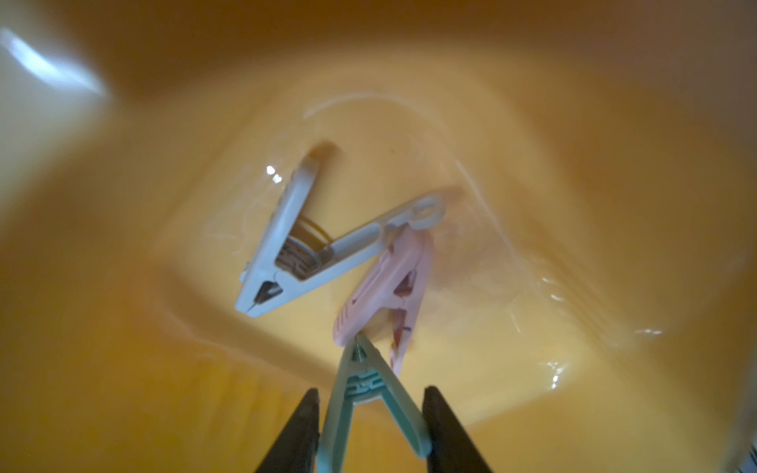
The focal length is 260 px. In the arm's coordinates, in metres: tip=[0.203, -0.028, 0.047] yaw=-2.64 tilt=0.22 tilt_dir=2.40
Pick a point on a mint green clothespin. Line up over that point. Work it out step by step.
Mint green clothespin: pixel (366, 381)
Going straight down, the gripper lands at: (372, 386)
Error right in the picture ≈ -0.002 m
Error up in the picture ≈ 0.003 m
Picture right, in the arm's axes = (cos(yaw), sin(yaw)) = (cos(-2.64), sin(-2.64)) = (-0.877, -0.481)
Picture up, in the arm's axes = (-sin(yaw), cos(yaw)) = (0.481, -0.877)
Move = error right * picture right + error up * picture up = -0.002 * (-0.877, -0.481) + 0.003 * (0.481, -0.877) = (0.003, -0.002) m
New position = tip + move = (0.203, -0.028) + (0.003, -0.002) = (0.206, -0.030) m
Length of the move = sqrt(0.003^2 + (-0.002)^2) = 0.004 m
Lined up already (within 0.02 m)? 0.004 < 0.02, so yes
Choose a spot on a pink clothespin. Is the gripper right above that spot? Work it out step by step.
Pink clothespin: pixel (392, 286)
Going straight down, the gripper lands at: (372, 386)
Error right in the picture ≈ 0.009 m
Error up in the picture ≈ 0.027 m
Picture right, in the arm's axes = (cos(yaw), sin(yaw)) = (cos(-2.64), sin(-2.64)) = (-0.877, -0.481)
Picture up, in the arm's axes = (-sin(yaw), cos(yaw)) = (0.481, -0.877)
Move = error right * picture right + error up * picture up = 0.009 * (-0.877, -0.481) + 0.027 * (0.481, -0.877) = (0.005, -0.028) m
New position = tip + move = (0.203, -0.028) + (0.005, -0.028) = (0.208, -0.056) m
Length of the move = sqrt(0.005^2 + (-0.028)^2) = 0.028 m
Lined up (within 0.02 m)? 0.028 >= 0.02, so no
